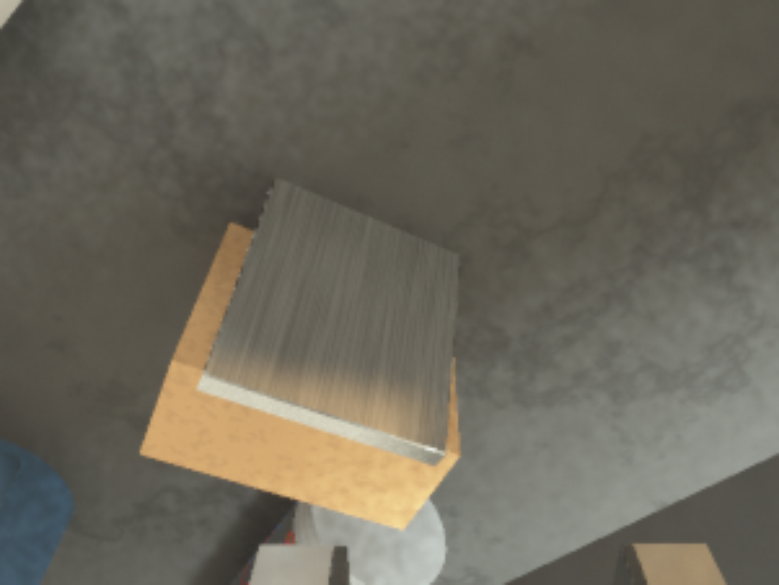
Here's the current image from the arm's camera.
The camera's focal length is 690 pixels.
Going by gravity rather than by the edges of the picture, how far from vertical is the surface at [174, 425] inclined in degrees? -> 90°.
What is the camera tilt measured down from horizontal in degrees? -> 56°.
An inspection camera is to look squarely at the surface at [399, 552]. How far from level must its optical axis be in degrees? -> 0°.
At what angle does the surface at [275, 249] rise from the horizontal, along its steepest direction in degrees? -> 78°.
